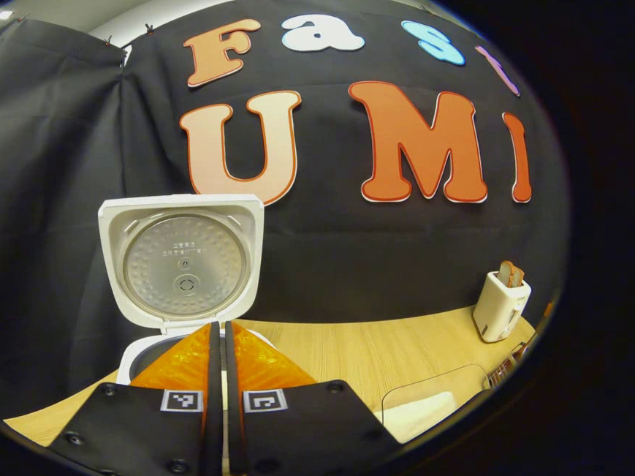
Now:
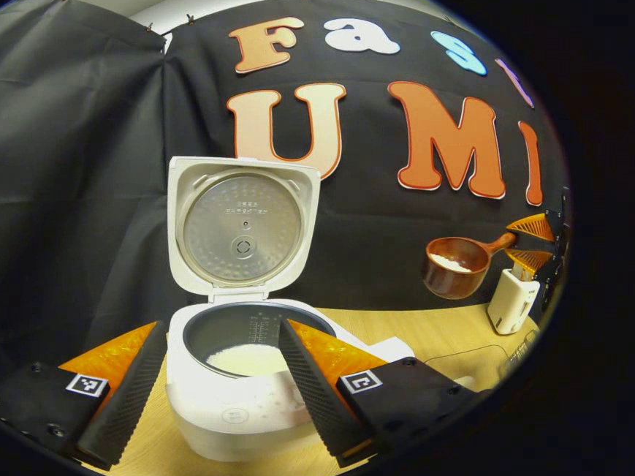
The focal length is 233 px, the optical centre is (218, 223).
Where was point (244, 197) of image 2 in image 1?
[180, 238]
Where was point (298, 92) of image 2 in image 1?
[250, 104]
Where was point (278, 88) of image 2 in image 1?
[229, 101]
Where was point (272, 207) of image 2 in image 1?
[212, 245]
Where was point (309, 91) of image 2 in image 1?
[261, 102]
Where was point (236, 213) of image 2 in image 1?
[174, 254]
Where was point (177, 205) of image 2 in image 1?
[113, 252]
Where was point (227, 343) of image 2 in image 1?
hidden
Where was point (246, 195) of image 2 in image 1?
[182, 236]
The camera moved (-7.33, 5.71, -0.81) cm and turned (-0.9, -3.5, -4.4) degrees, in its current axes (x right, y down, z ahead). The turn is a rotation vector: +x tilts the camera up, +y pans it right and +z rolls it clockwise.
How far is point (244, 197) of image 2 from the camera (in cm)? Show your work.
Same point in image 1: (180, 238)
Lens distortion: small
With the camera's turn undone = (180, 238) rotated by (0.9, 3.5, 4.4) degrees = (194, 232)
Parallax in x = 194 − 244 = -50 px
Pixels from centre = 194 − 218 = -24 px
Depth = (focal length × move right − pixels from centre × move ahead) ÷ parallax = (233 × (-7.33) − (-24) × (-0.81)) ÷ (-50) = (-1707.89 − 19.44) ÷ (-50) = -1727.33 ÷ (-50) = 34.5 cm
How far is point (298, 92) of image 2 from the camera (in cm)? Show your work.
Same point in image 1: (250, 104)
Lens distortion: too large to triangulate
Estimated depth ≈ 47.5 cm
